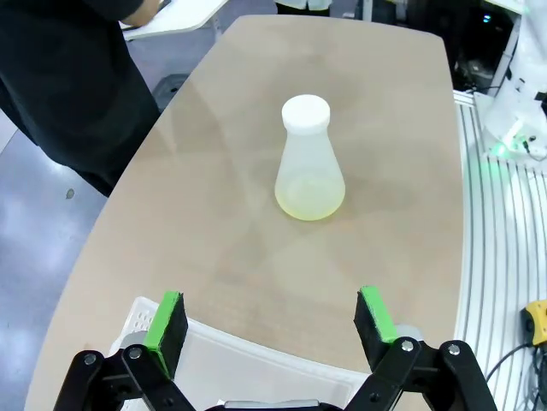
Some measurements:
[request] Which of these is closer to the viewer: the point at 230,135 or the point at 278,385?
[reply] point at 278,385
[request] what is distance of the point at 42,315 to the camera
(Unit: cm) Digits only.
[reply] 121.1
[request] Quick one: how much further out is the point at 355,75 than the point at 365,325 (cm)? Digits only.
[reply] 47.7
[request] Quick one: depth of the point at 57,377 (cm)? Digits only.
[reply] 35.8
[request] Is the point at 391,96 more distant from the camera than 90 cm?
[reply] No
[request] Based on this photo, what's the distance between the point at 57,377 and the point at 42,315 (cm)? Digits only.
[reply] 122.5
[request] If you measured straight from the point at 365,325 to the point at 355,75 with a ruler, what would you get (cm)? Digits only.
[reply] 60.0
